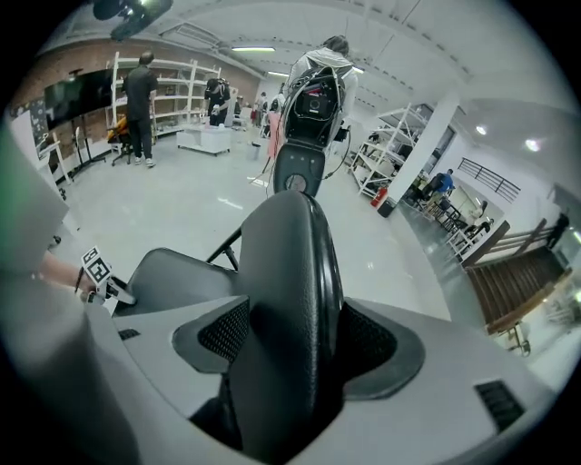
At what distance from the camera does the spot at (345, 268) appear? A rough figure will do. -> 118cm
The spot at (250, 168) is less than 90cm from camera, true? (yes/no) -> no
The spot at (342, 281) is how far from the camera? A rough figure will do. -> 107cm
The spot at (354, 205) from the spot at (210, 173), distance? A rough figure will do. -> 223cm
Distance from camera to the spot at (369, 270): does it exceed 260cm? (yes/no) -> no
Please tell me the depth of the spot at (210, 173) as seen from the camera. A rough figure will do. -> 158cm
